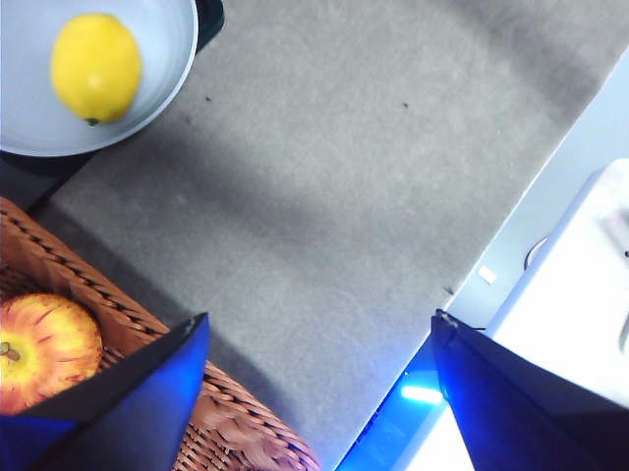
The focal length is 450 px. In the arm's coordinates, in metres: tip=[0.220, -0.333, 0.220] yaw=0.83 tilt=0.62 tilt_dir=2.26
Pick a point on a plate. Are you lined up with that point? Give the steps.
Plate: pixel (168, 59)
Where the gripper would land if lowered vertically: (294, 343)
Gap right in the picture ≈ -0.103 m
Gap up in the picture ≈ 0.221 m
Picture right, in the arm's axes = (cos(yaw), sin(yaw)) = (cos(0.83), sin(0.83)) = (0.675, 0.738)
Picture up, in the arm's axes = (-sin(yaw), cos(yaw)) = (-0.738, 0.675)
Move = gap right × picture right + gap up × picture up = -0.103 × (0.675, 0.738) + 0.221 × (-0.738, 0.675) = (-0.233, 0.073) m
New position = tip + move = (0.220, -0.333) + (-0.233, 0.073) = (-0.013, -0.260) m
Length of the move = √((-0.233)² + 0.073²) = 0.244 m
Lined up (within 0.02 m)? 0.244 ≥ 0.02, so no
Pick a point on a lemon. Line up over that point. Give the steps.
Lemon: pixel (94, 66)
Where the gripper would land if lowered vertically: (294, 343)
Gap right in the picture ≈ -0.137 m
Gap up in the picture ≈ 0.180 m
Picture right, in the arm's axes = (cos(yaw), sin(yaw)) = (cos(0.83), sin(0.83)) = (0.675, 0.738)
Picture up, in the arm's axes = (-sin(yaw), cos(yaw)) = (-0.738, 0.675)
Move = gap right × picture right + gap up × picture up = -0.137 × (0.675, 0.738) + 0.180 × (-0.738, 0.675) = (-0.225, 0.020) m
New position = tip + move = (0.220, -0.333) + (-0.225, 0.020) = (-0.005, -0.313) m
Length of the move = √((-0.225)² + 0.020²) = 0.226 m
Lined up to begin with (within 0.02 m)? 0.226 ≥ 0.02, so no
